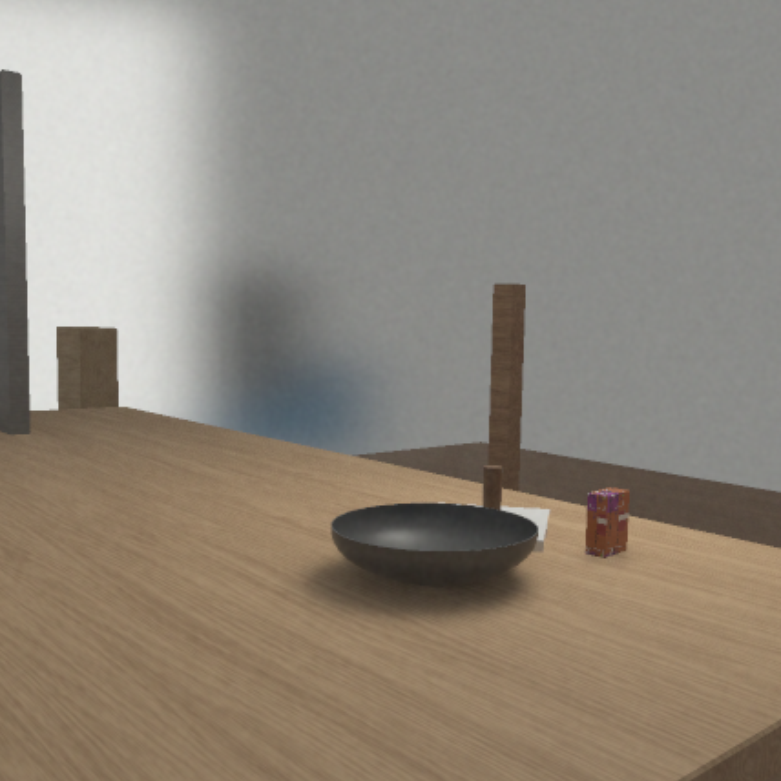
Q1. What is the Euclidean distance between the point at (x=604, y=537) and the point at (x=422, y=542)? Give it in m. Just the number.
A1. 0.166

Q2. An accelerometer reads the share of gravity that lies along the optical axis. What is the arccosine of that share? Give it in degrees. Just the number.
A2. 85

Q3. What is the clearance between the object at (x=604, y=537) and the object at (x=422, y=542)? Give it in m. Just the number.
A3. 0.075

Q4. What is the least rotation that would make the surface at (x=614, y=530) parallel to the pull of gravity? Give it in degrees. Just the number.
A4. 0

